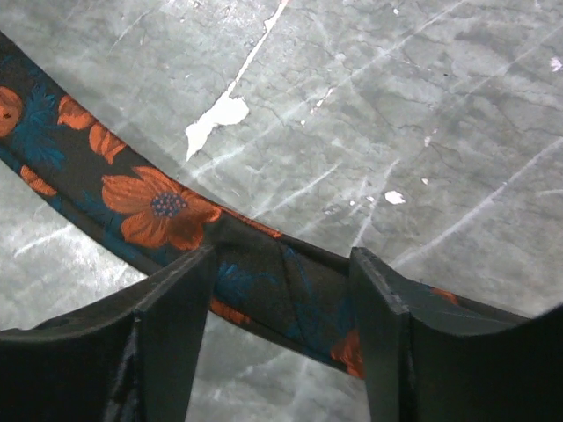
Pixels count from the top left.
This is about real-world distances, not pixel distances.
Euclidean pixel <190, 142>–pixel <337, 339> ... 10.3 cm
distance from camera to pixel <337, 339> ... 15.7 cm
farther one between pixel <22, 250> and pixel <434, 347> ... pixel <22, 250>
